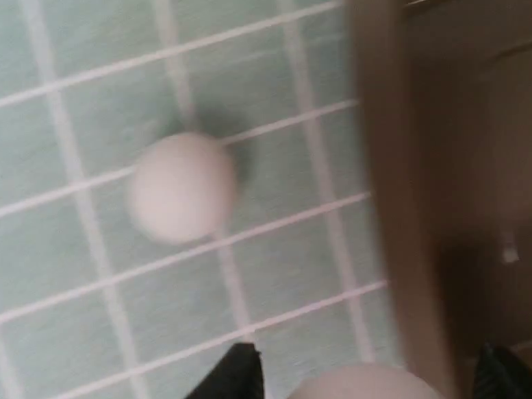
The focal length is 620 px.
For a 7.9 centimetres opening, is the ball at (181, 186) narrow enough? yes
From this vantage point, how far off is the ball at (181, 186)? 0.230 metres
